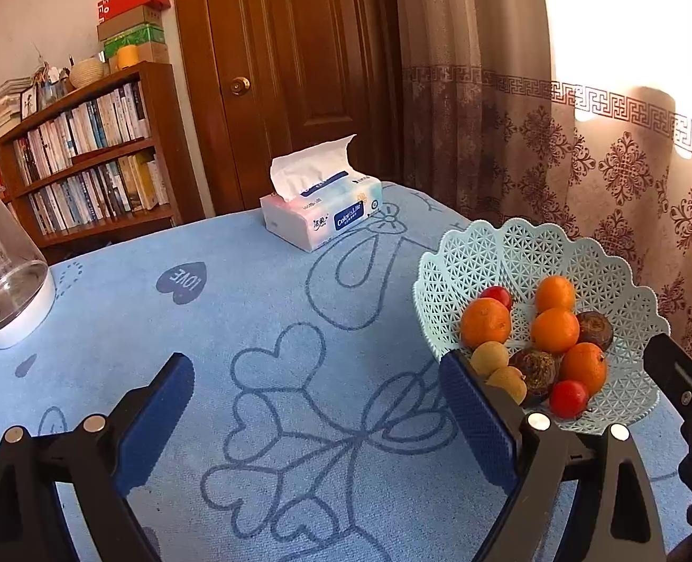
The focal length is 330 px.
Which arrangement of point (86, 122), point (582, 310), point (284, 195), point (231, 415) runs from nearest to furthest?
1. point (231, 415)
2. point (582, 310)
3. point (284, 195)
4. point (86, 122)

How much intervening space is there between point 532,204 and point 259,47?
1045 mm

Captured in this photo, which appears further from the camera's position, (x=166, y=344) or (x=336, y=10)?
(x=336, y=10)

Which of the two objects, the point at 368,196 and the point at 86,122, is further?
the point at 86,122

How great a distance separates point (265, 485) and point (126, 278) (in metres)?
0.30

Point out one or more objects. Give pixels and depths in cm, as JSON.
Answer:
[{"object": "tissue box", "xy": [319, 222], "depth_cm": 34.4}, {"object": "basket", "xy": [531, 252], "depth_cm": 27.3}, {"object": "counter", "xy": [224, 337], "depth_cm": 25.4}]

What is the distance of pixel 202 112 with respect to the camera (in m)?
1.01

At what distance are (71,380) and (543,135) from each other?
3.340 ft

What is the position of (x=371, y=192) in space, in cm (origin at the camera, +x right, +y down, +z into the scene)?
(3.3, -10.8, 38.8)

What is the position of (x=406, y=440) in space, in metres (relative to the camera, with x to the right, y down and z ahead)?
(0.038, 0.098, 0.181)

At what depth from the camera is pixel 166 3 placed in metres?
0.71

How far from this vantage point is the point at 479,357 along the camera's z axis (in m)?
0.20

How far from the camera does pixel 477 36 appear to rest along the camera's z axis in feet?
1.99

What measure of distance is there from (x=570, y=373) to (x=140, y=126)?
1.23m

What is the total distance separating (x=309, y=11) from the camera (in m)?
0.86

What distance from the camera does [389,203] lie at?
1.411 feet

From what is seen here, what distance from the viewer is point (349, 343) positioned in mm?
246

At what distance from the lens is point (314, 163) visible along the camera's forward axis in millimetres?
366
